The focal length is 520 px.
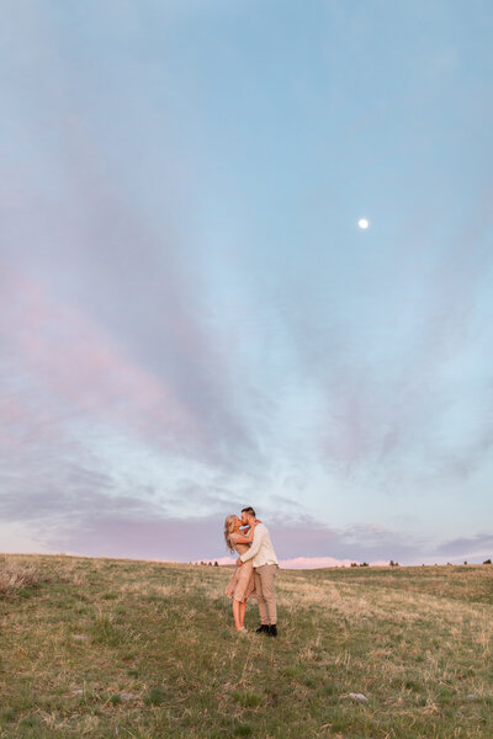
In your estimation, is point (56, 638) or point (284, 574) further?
point (284, 574)

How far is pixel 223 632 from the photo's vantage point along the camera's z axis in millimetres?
12406

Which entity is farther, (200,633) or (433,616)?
(433,616)

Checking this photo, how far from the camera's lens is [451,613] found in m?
22.5

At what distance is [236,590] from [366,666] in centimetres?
357

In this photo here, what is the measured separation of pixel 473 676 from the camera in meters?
11.3

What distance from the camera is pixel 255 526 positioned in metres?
13.4

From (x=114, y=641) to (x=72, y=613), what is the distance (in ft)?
8.16

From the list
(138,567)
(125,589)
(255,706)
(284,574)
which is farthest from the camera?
(284,574)

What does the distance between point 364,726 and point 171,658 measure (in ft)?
14.0

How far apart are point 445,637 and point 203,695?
36.2ft

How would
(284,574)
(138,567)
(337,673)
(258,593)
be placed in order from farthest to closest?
(284,574) > (138,567) > (258,593) > (337,673)

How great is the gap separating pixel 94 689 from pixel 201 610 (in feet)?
22.9

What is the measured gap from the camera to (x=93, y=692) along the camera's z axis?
26.6ft

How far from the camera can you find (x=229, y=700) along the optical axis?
826 centimetres

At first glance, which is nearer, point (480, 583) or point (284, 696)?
point (284, 696)

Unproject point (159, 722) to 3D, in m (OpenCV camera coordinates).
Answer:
(-1.20, 4.88, 7.19)

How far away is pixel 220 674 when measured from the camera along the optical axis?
9438 millimetres

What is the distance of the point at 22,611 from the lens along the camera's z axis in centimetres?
1281

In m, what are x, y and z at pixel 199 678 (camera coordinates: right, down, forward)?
(-0.83, 5.43, 9.14)

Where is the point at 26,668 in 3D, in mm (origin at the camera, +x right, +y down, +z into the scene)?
(-3851, 5232, 9102)

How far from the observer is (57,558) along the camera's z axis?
2833 centimetres

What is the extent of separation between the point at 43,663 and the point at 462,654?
35.0ft
